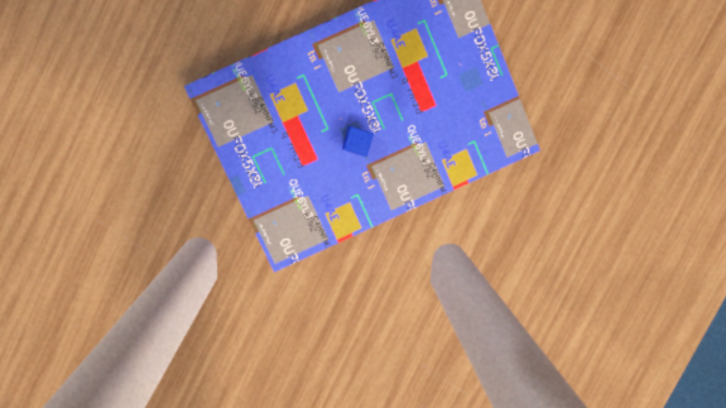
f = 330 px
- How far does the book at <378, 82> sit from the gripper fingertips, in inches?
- 5.9 inches
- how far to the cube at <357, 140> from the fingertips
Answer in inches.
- 4.5 inches
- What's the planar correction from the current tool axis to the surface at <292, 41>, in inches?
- 0.9 inches to the left, 3.7 inches up
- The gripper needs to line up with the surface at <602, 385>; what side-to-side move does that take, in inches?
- 9.4 inches to the right
